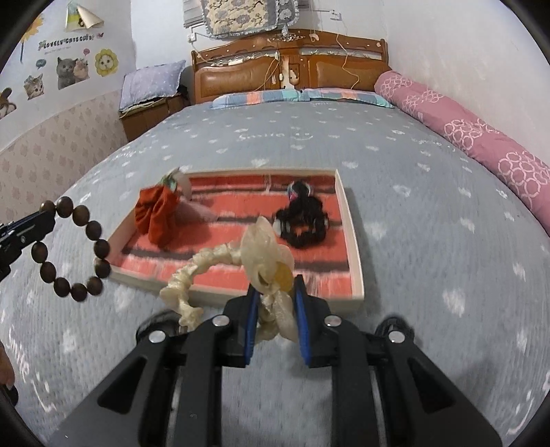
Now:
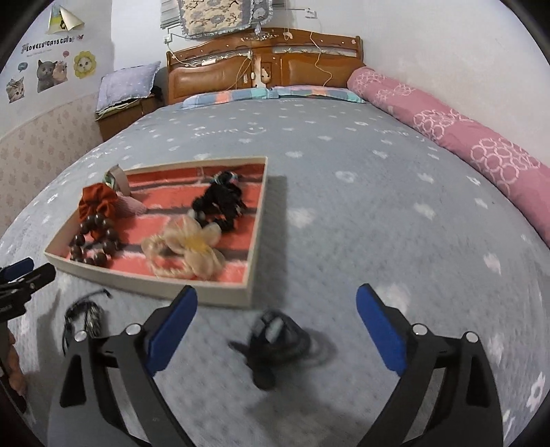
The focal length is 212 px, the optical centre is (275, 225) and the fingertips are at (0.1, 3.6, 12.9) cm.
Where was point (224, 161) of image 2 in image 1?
[293, 171]
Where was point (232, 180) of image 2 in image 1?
[310, 192]
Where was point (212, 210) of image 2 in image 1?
[296, 221]
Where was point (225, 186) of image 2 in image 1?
[309, 198]
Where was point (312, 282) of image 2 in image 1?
[398, 289]
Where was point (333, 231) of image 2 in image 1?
[406, 242]
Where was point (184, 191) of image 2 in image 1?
[253, 199]
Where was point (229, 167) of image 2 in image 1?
[297, 177]
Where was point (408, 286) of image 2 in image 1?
[463, 290]
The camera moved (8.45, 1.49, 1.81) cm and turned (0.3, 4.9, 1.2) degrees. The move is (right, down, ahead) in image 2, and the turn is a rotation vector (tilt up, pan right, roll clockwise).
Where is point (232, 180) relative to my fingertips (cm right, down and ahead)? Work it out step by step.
Same point in image 1: (310, 192)
Lens distortion: small
Without the rotation = (310, 192) rotated by (-0.3, -4.9, -1.2) degrees = (291, 193)
Shift in x = 291 - 232 = 59 px
Pixels from centre = 291 - 275 = 16 px
Depth = (focal length · move right - pixels from centre · move ahead) / shift = (212 · 8.45 - 16 · 1.81) / 59 = (1791.4 - 28.96) / 59 = 1762.44 / 59 = 29.9 cm
Right of the camera ≈ -6.3 cm
Down from the camera ≈ -6.5 cm
From the fingertips = (right, down, depth) - fingertips = (-6.3, -6.5, 29.9) - (0.1, 3.6, 12.9) = (-6.4, -10.1, 17.0) cm
Would the fingertips close on that exact spot? no
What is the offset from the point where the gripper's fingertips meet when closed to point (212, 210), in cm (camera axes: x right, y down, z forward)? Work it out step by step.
Same point in image 1: (296, 221)
Lens distortion: small
Without the rotation = (296, 221) rotated by (-0.3, -4.9, -1.2) degrees = (278, 222)
Shift in x = 278 - 212 = 66 px
Pixels from centre = 278 - 275 = 3 px
Depth = (focal length · move right - pixels from centre · move ahead) / shift = (212 · 8.45 - 3 · 1.81) / 66 = (1791.4 - 5.43) / 66 = 1785.97 / 66 = 27.1 cm
Right of the camera ≈ -8.3 cm
Down from the camera ≈ -1.9 cm
From the fingertips = (right, down, depth) - fingertips = (-8.3, -1.9, 27.1) - (0.1, 3.6, 12.9) = (-8.4, -5.5, 14.2) cm
Would the fingertips close on that exact spot? no
